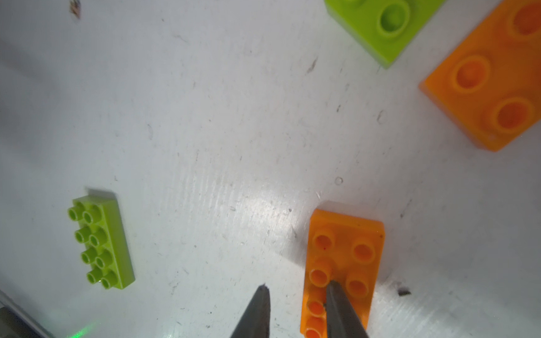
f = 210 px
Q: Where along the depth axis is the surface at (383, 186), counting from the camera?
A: Looks like 8.8cm.
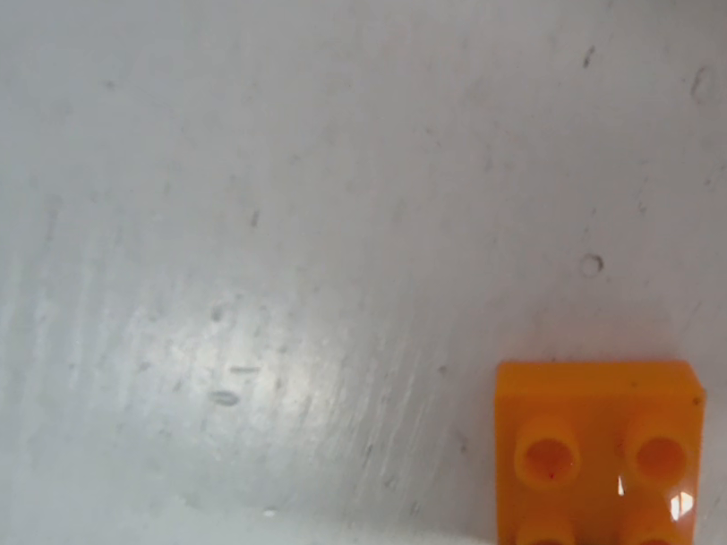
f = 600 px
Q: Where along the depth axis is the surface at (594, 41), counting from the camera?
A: Looks like 8.0cm.
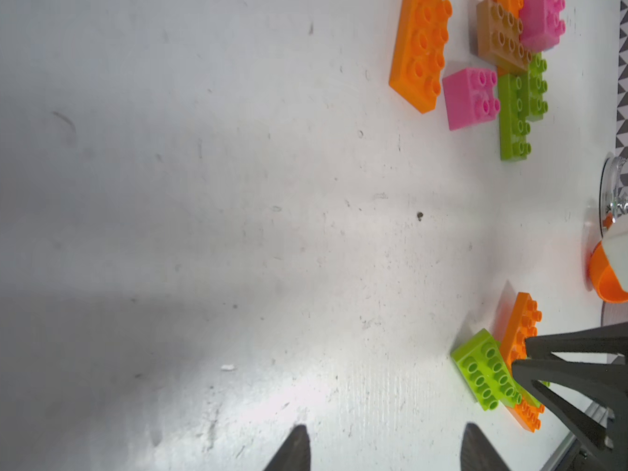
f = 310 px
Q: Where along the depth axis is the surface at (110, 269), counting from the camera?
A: Looks like 11.0cm.
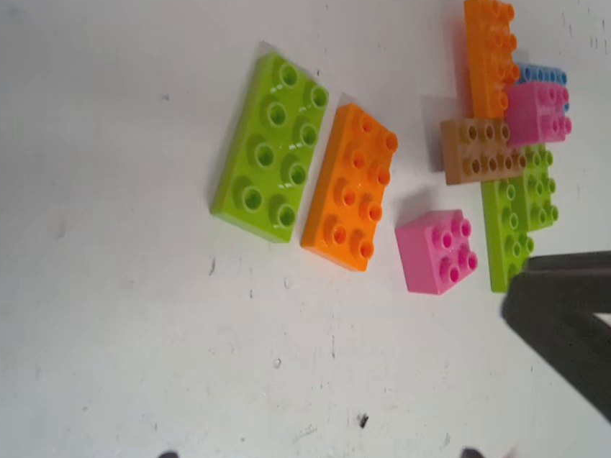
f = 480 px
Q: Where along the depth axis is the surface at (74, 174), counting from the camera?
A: Looks like 14.9cm.
